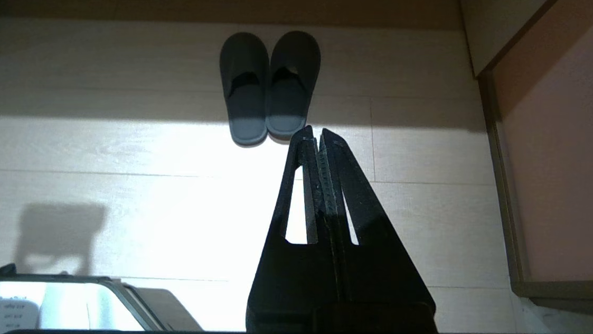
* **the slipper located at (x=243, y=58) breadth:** 9 cm.
